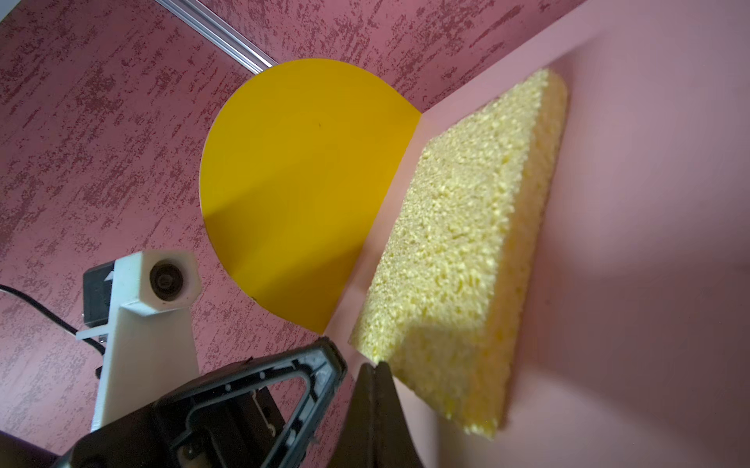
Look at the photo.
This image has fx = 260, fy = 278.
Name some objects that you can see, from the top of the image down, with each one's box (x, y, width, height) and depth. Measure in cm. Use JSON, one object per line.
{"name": "yellow round disc", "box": [200, 59, 220, 274], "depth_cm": 19.8}
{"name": "yellow sponge", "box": [350, 69, 217, 369], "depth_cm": 8.9}

